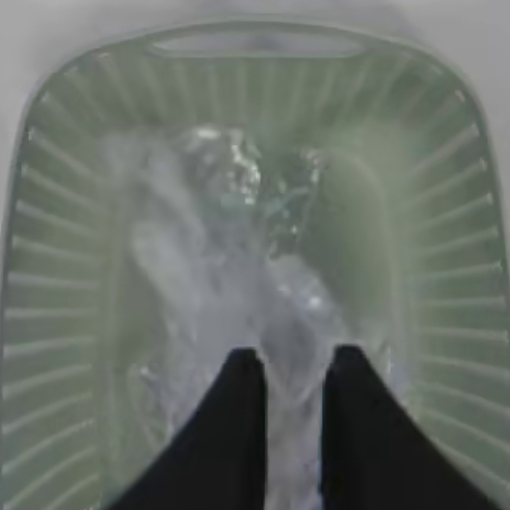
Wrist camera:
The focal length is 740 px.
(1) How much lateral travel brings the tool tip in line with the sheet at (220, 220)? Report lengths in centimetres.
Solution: Left 2.6 centimetres.
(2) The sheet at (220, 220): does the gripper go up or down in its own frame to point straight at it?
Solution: Down.
